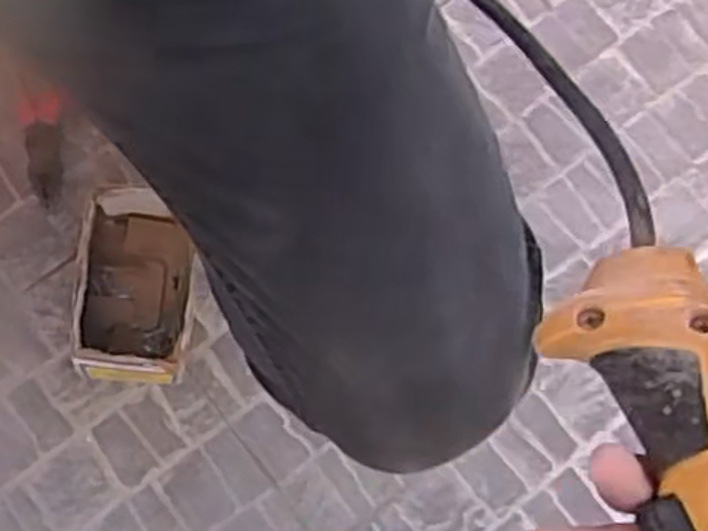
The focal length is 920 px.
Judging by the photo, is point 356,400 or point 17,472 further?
point 17,472

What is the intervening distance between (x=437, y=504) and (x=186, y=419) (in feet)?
0.664

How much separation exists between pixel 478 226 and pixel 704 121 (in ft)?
1.588

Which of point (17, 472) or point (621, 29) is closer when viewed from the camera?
point (17, 472)

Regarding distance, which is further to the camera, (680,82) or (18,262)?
(680,82)

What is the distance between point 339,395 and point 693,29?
23.57 inches

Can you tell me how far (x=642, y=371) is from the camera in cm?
27.0

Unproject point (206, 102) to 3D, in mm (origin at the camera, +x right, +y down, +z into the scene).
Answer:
(-75, -83, 459)

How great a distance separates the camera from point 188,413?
2.333 ft

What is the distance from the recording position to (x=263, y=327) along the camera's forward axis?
0.483m

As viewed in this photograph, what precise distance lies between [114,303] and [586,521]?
15.61 inches

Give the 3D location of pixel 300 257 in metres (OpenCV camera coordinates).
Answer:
(-0.028, -0.004, 0.449)

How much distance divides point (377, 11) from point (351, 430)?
21.0cm

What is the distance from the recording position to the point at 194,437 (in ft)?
2.319

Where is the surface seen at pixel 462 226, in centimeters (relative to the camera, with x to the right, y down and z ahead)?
(4.8, -1.9, 45.8)

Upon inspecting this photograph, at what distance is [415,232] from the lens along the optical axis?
44.3 centimetres

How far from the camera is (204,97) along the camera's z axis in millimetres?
460

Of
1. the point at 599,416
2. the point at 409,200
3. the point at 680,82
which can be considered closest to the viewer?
the point at 409,200

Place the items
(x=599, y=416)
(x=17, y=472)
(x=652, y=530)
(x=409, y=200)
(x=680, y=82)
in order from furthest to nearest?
(x=680, y=82) > (x=599, y=416) > (x=17, y=472) > (x=409, y=200) > (x=652, y=530)

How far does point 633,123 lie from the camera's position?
2.891ft

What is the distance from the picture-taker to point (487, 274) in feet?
1.554

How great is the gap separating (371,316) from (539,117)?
1.490 ft

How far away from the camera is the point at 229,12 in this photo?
1.477ft
